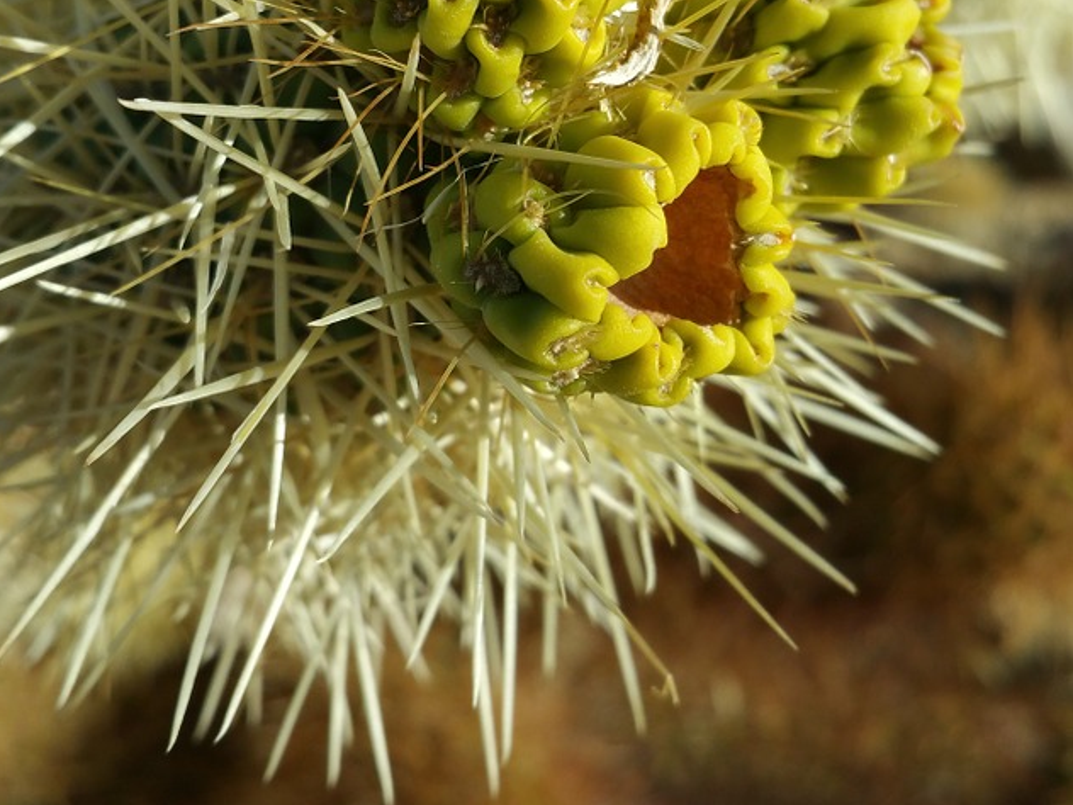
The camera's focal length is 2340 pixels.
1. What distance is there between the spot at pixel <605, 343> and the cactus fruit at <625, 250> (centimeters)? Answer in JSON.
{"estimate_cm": 0.7}
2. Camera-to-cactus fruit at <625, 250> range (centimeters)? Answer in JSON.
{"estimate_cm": 16.4}
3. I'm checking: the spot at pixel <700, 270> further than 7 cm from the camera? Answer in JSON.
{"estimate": true}
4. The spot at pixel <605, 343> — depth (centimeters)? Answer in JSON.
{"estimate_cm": 16.5}
